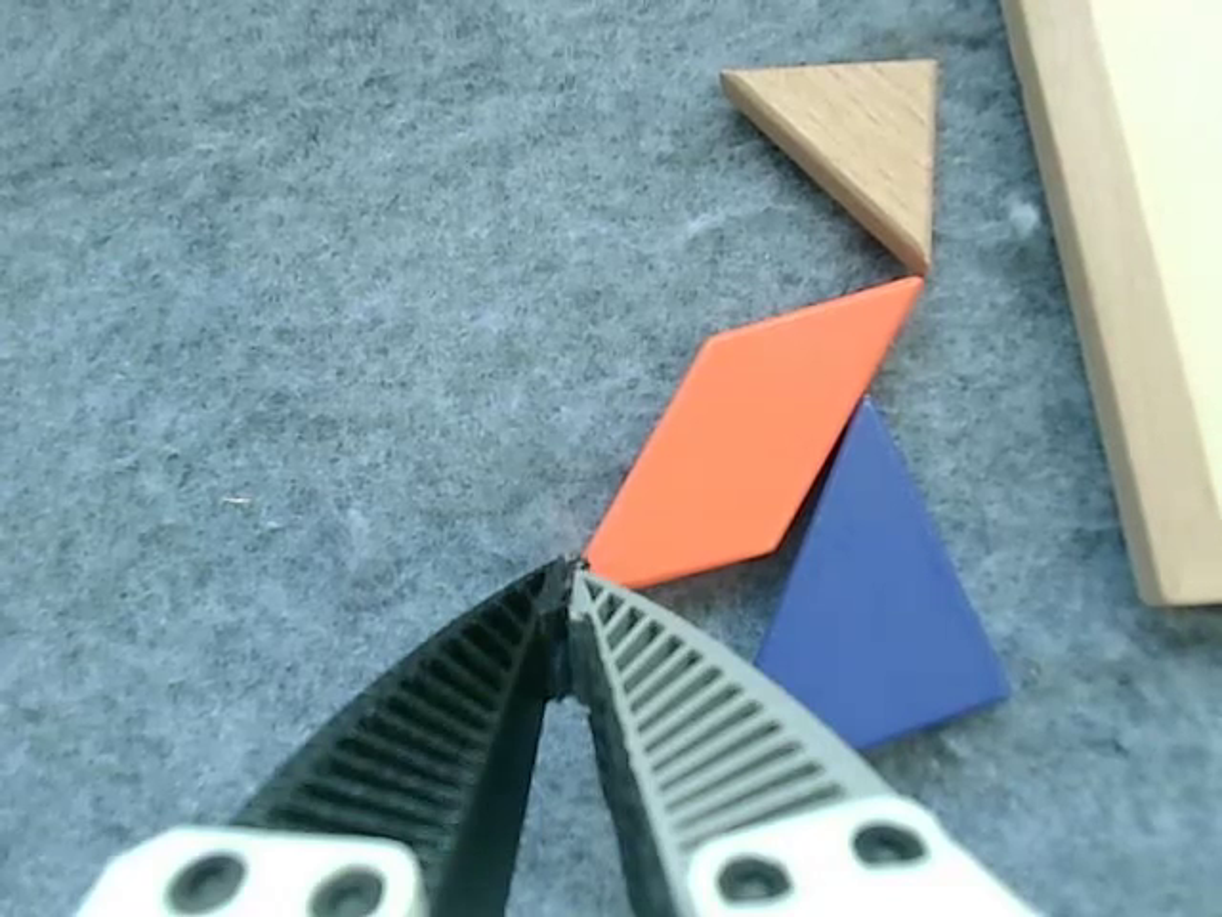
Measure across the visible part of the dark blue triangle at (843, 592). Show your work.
True size ~ 2.8 cm
Opposite edges: (769, 628), (944, 544)
Size in pixels = sqrt((944 - 769)**2 + (628 - 544)**2) = 194 px
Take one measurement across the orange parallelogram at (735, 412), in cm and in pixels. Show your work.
True size ~ 2.5 cm
Opposite edges: (681, 382), (824, 463)
Size in pixels = sqrt((824 - 681)**2 + (463 - 382)**2) = 164 px
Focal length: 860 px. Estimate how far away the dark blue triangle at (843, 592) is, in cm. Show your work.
Depth = focal length * true size / size in pixels = 860 * 2.8 / 194 = 12.4 cm
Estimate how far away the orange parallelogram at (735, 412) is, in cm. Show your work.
Depth = focal length * true size / size in pixels = 860 * 2.5 / 164 = 13.1 cm
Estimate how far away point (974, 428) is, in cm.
13.5
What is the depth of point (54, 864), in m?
0.15
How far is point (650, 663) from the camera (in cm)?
10.3
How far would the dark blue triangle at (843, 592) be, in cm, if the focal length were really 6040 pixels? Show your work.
Depth = focal length * true size / size in pixels = 6040 * 2.8 / 194 = 87.2 cm
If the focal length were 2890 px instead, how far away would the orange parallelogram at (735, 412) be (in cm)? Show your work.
Depth = focal length * true size / size in pixels = 2890 * 2.5 / 164 = 44.1 cm
